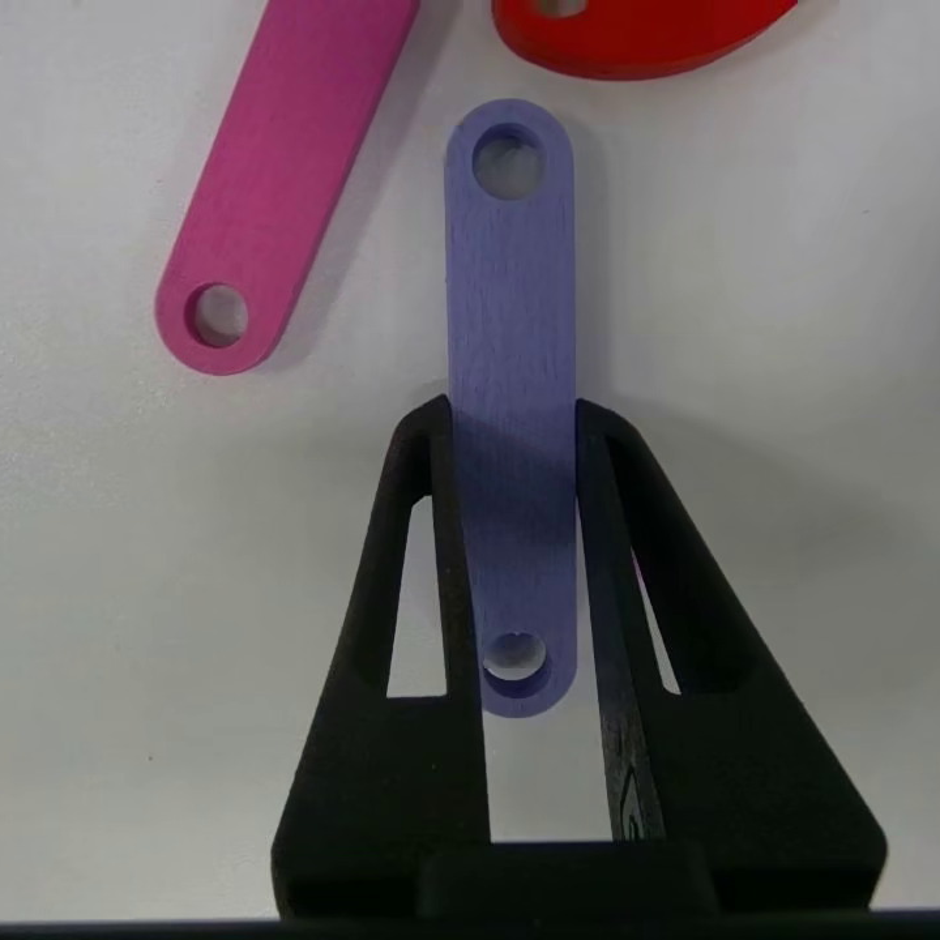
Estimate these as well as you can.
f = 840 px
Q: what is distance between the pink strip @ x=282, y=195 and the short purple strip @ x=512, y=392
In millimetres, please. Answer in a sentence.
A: The Euclidean distance from the pink strip @ x=282, y=195 to the short purple strip @ x=512, y=392 measures 42 millimetres.
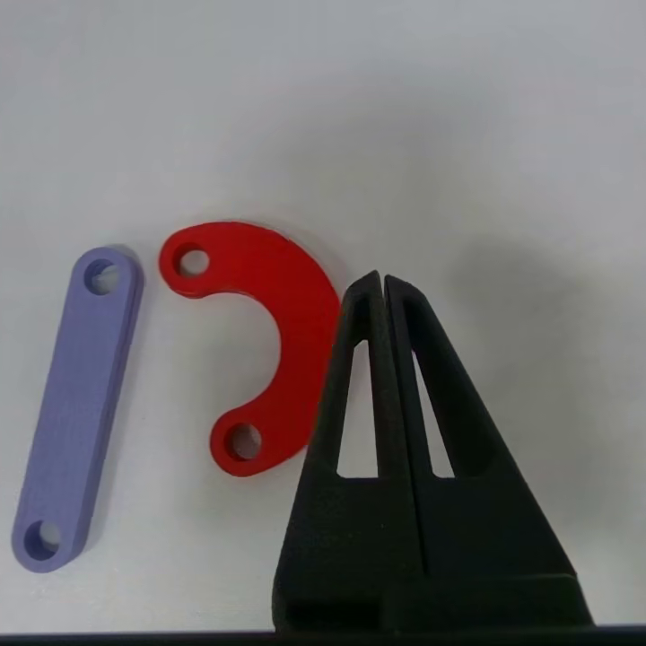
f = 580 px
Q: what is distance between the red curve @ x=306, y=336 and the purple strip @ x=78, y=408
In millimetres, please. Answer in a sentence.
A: The Euclidean distance from the red curve @ x=306, y=336 to the purple strip @ x=78, y=408 measures 64 millimetres.
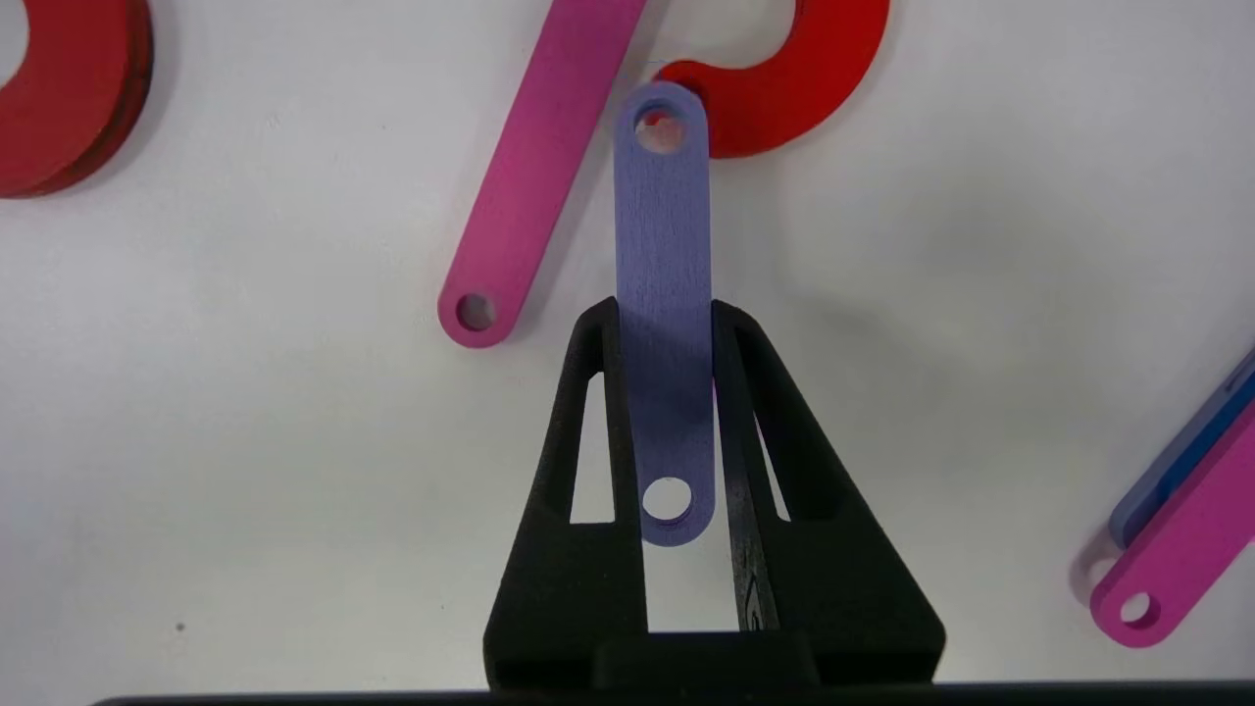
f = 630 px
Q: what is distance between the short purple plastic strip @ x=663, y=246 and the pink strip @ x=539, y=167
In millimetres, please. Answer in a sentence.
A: The Euclidean distance from the short purple plastic strip @ x=663, y=246 to the pink strip @ x=539, y=167 measures 40 millimetres.
